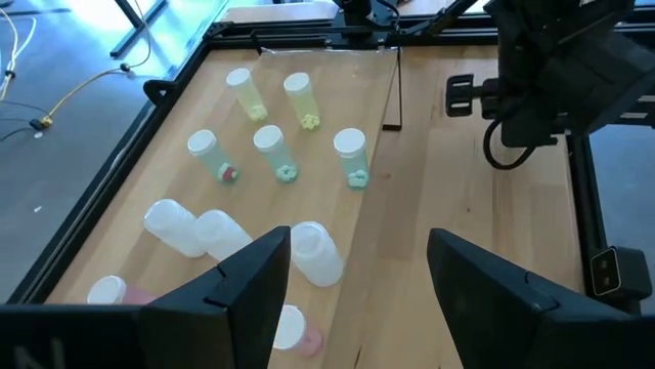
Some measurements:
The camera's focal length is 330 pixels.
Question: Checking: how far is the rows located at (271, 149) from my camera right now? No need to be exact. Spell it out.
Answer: Thirty centimetres

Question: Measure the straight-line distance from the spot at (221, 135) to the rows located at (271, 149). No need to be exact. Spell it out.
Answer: Thirteen centimetres

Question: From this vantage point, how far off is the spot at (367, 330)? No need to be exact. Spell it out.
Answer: Thirty-nine centimetres

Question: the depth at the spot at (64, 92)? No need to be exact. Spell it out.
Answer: Two hundred forty-eight centimetres

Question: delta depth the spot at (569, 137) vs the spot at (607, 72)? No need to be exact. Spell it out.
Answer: Twenty-two centimetres

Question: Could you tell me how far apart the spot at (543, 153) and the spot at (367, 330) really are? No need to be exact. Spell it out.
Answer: Thirty-five centimetres

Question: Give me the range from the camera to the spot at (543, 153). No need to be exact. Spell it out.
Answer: Forty-seven centimetres

